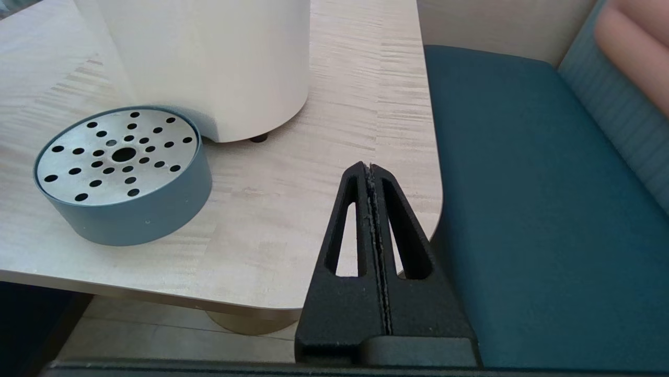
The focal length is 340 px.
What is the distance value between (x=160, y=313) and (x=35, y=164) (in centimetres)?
85.8

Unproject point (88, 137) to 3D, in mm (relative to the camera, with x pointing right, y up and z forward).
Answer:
(-206, 42, 278)

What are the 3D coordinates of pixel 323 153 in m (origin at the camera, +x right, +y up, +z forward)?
(-0.013, 0.035, 0.340)

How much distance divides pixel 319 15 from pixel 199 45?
383mm

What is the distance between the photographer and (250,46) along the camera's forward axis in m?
0.280

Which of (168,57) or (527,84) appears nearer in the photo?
(168,57)

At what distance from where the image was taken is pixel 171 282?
0.241 meters

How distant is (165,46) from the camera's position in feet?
0.861

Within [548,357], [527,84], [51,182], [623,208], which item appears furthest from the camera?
[527,84]

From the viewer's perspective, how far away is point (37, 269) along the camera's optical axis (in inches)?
9.57

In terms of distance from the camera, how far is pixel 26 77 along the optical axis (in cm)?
43.1

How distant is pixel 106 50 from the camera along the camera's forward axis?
278 mm

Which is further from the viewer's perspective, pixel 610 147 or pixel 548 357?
pixel 610 147

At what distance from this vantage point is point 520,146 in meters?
0.790

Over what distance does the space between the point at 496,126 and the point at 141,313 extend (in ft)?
3.614

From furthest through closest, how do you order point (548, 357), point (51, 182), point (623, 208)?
point (623, 208)
point (548, 357)
point (51, 182)

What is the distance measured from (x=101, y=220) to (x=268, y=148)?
15.8 cm

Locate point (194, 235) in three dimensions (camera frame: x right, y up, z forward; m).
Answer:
(-0.114, -0.038, 0.270)

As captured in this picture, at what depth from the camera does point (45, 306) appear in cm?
85.8

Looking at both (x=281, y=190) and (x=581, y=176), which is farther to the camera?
(x=581, y=176)

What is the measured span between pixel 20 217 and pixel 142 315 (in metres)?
0.823

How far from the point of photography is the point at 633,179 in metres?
0.733

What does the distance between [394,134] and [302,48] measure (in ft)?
0.428
